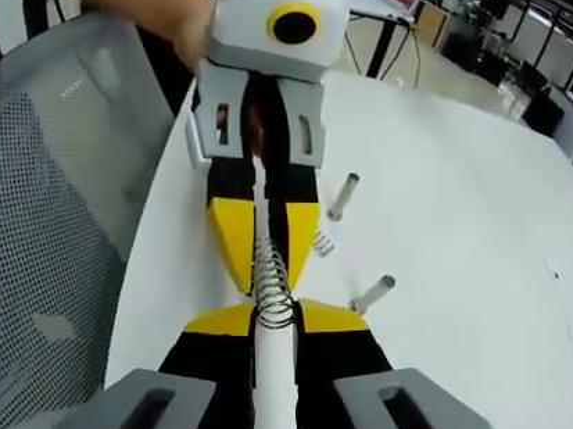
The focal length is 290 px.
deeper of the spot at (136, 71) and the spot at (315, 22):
the spot at (136, 71)
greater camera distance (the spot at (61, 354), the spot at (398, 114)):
the spot at (398, 114)
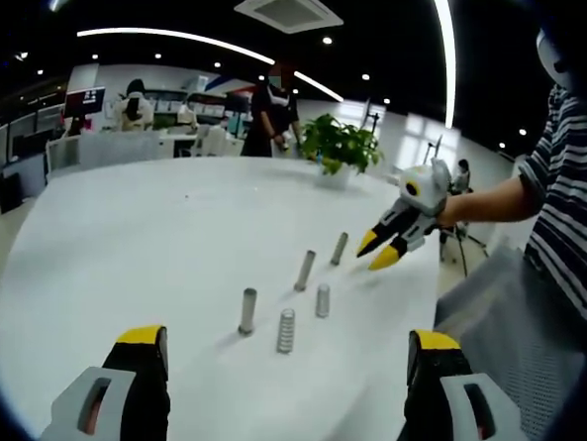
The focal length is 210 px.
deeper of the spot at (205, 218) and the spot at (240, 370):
the spot at (205, 218)
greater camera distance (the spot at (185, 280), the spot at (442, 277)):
the spot at (442, 277)
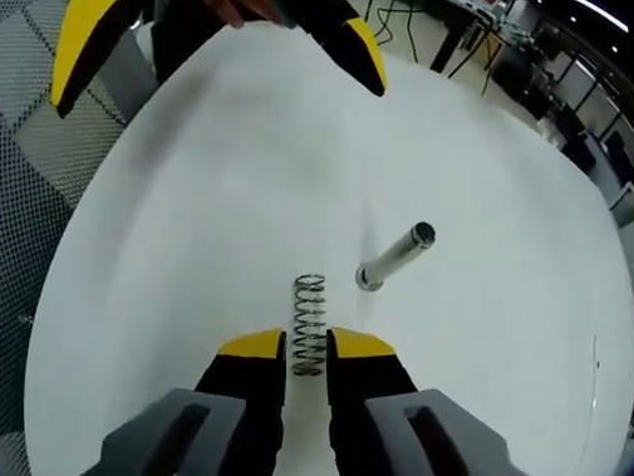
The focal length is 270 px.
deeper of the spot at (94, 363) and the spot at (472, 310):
the spot at (472, 310)
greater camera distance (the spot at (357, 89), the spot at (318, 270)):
the spot at (357, 89)
